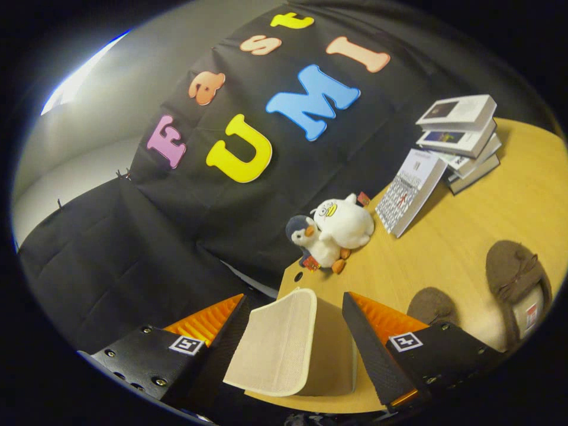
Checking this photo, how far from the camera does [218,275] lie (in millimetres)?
1076

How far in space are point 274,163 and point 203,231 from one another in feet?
2.153

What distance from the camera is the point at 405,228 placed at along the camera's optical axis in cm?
44.7

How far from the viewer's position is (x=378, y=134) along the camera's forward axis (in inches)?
28.34

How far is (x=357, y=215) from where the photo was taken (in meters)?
0.560

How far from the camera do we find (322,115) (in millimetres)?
750

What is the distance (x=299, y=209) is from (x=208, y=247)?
0.659 meters

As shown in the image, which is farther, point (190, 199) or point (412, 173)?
point (190, 199)

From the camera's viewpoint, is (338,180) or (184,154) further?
(184,154)

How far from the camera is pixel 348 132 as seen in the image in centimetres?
75.5

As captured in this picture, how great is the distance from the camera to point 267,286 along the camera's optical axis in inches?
48.16

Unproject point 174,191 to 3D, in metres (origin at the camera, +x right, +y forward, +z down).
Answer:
(-0.690, 1.078, -0.156)

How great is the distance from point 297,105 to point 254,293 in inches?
48.15

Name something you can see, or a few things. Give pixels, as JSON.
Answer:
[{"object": "storage box lid", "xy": [280, 343]}, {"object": "brown shoes", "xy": [514, 278]}]

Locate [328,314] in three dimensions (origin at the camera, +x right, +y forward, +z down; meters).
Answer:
(0.086, 0.328, 0.230)

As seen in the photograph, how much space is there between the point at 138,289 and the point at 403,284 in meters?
1.077

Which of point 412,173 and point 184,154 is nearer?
point 412,173

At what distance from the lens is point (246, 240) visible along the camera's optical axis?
1104 mm
